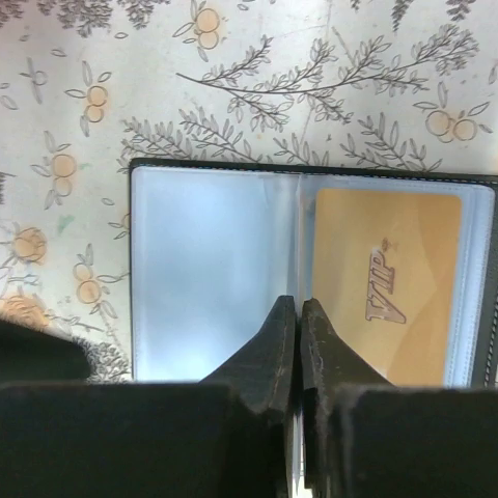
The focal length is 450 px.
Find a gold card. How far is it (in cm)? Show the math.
Position in the image: (384, 243)
Opposite edges: (312, 283), (452, 291)
Size in pixels = sqrt((452 - 312)^2 + (291 - 283)^2) = 140 px
Real size ≈ 5.4 cm
Depth = focal length * real size / size in pixels = 450 * 5.4 / 140 = 17.4 cm
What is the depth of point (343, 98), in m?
0.180
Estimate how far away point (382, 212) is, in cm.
17.0
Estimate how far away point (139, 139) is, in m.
0.200
